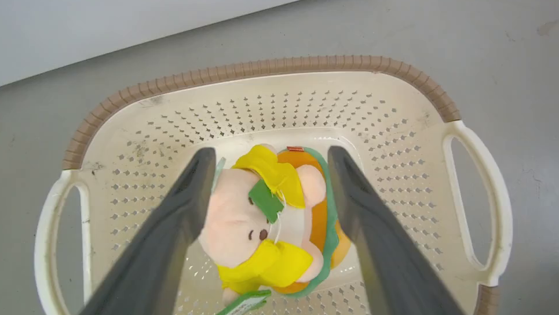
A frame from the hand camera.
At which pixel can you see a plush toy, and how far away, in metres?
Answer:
240,221, 0.209 m
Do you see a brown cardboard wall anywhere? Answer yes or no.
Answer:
No.
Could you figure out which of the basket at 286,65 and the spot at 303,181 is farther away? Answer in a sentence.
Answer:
Seen from the camera, of the basket at 286,65 and the spot at 303,181 the further one is the spot at 303,181.
